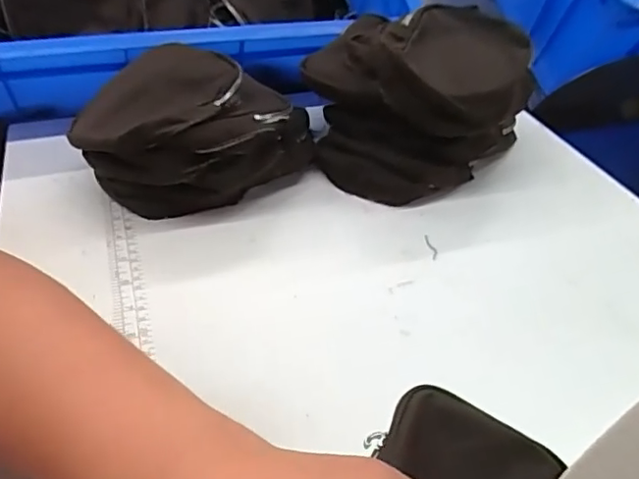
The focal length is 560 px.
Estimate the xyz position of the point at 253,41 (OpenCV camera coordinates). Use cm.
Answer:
(-6.7, -20.0, 56.7)

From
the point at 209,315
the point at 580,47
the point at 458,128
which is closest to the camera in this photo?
the point at 209,315

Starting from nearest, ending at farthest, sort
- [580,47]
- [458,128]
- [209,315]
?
1. [209,315]
2. [458,128]
3. [580,47]

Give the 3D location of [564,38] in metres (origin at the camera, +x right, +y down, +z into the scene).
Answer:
(0.352, -0.288, 0.803)

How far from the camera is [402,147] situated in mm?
500

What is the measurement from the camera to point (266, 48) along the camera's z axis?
0.583 meters

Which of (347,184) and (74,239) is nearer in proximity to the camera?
(74,239)

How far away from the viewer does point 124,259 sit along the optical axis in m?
0.413

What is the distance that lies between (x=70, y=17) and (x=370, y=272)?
1.427 ft

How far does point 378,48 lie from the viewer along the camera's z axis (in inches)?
18.91

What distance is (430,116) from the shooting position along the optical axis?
0.479 metres

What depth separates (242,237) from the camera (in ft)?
1.443

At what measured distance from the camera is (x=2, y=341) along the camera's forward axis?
256 millimetres

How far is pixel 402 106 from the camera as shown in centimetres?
48.2

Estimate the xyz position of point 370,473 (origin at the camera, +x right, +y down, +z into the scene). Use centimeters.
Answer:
(1.9, 8.9, 21.3)

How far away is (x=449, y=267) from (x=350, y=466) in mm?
238

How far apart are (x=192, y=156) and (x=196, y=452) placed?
0.836 feet

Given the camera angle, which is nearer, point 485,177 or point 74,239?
point 74,239

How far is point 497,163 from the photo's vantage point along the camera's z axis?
0.541m

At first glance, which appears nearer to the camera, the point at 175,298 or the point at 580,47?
the point at 175,298

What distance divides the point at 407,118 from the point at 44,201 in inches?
12.32

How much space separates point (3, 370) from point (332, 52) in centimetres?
40.6

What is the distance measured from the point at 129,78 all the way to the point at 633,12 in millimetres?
648
